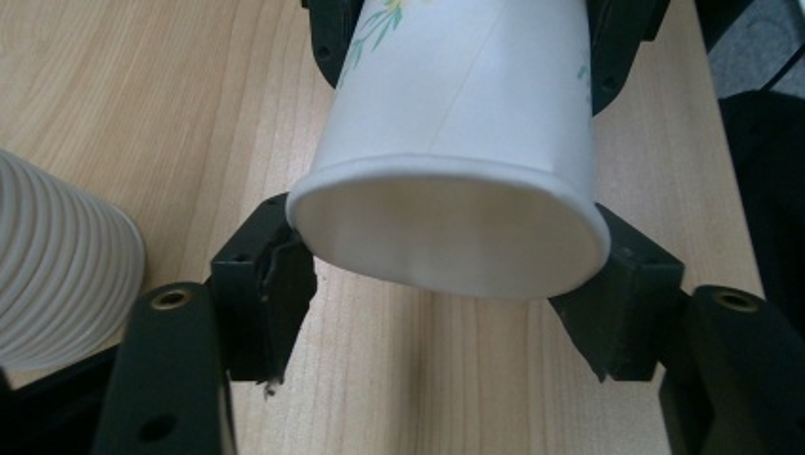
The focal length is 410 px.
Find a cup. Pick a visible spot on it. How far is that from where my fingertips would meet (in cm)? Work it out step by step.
Where the fingertips would meet: at (439, 235), depth: about 11.2 cm
Cup: at (439, 203), depth: about 6.5 cm
Forward = object depth - fingertip depth = 6.5 - 11.2 = -4.7 cm
Right of the fingertips: about -0.4 cm
Down from the fingertips: about -0.6 cm
Total distance = sqrt(forward^2 + right^2 + down^2) = sqrt((-4.7)^2 + (-0.4)^2 + (-0.6)^2) = 4.8 cm
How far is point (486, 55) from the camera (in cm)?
6.5
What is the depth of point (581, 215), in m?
0.06
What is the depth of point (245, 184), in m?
0.18
